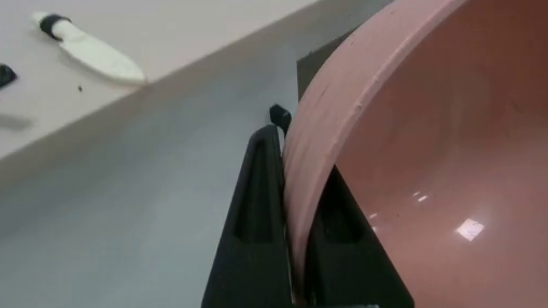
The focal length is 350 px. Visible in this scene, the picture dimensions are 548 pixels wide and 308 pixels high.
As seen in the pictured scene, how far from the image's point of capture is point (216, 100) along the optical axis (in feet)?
1.093

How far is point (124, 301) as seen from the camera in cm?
35.7

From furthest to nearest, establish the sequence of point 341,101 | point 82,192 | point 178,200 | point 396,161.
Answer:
1. point 178,200
2. point 82,192
3. point 396,161
4. point 341,101

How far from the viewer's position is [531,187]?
0.157m

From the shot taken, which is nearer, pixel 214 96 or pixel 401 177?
pixel 401 177

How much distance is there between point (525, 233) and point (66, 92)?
0.313 metres

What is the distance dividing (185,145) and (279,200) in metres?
0.252

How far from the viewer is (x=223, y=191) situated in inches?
15.52

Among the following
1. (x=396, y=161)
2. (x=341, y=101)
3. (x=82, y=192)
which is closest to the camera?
(x=341, y=101)

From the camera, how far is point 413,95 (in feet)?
0.464

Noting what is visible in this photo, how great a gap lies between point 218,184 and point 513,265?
283 millimetres

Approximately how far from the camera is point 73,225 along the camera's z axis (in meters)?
0.280

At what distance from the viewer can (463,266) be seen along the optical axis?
0.519 feet

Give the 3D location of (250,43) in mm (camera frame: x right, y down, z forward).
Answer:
(-23, -102, 328)

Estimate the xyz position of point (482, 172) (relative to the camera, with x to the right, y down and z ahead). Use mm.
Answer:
(94, 9, 161)

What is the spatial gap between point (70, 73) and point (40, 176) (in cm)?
10.1

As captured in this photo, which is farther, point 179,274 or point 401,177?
point 179,274

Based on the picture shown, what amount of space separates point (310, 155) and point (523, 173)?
121 millimetres

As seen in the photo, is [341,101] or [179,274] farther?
[179,274]

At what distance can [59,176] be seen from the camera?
254 millimetres

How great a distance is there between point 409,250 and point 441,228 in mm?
19

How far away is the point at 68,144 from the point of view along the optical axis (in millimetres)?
246

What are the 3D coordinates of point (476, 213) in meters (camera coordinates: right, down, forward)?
(0.092, 0.027, 0.164)
